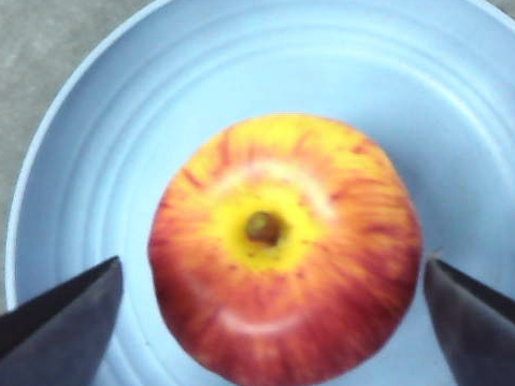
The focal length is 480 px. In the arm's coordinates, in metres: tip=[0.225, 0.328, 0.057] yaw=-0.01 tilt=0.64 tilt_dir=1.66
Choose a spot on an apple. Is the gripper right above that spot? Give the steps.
Apple: at (286, 247)
Where the gripper would land: (277, 269)
Gap right in the picture: about 0.003 m
Gap up in the picture: about 0.002 m
Picture right, in the arm's axes = (cos(yaw), sin(yaw)) = (cos(-0.01), sin(-0.01)) = (1.000, -0.010)
Picture up, in the arm's axes = (-sin(yaw), cos(yaw)) = (0.010, 1.000)
Move = gap right * picture right + gap up * picture up = 0.003 * (1.000, -0.010) + 0.002 * (0.010, 1.000) = (0.003, 0.002) m
Goal = tip + move = (0.225, 0.328) + (0.003, 0.002) = (0.228, 0.330) m
Length of the move = sqrt(0.003^2 + 0.002^2) = 0.004 m
Lined up (within 0.02 m)? 0.004 < 0.02, so yes
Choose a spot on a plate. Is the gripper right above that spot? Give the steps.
Plate: at (486, 102)
Where the gripper would land: (277, 269)
Gap right in the picture: about 0.072 m
Gap up in the picture: about 0.063 m
Picture right, in the arm's axes = (cos(yaw), sin(yaw)) = (cos(-0.01), sin(-0.01)) = (1.000, -0.010)
Picture up, in the arm's axes = (-sin(yaw), cos(yaw)) = (0.010, 1.000)
Move = gap right * picture right + gap up * picture up = 0.072 * (1.000, -0.010) + 0.063 * (0.010, 1.000) = (0.073, 0.062) m
Goal = tip + move = (0.225, 0.328) + (0.073, 0.062) = (0.298, 0.390) m
Length of the move = sqrt(0.073^2 + 0.062^2) = 0.096 m
Lined up (within 0.02 m)? 0.096 >= 0.02, so no
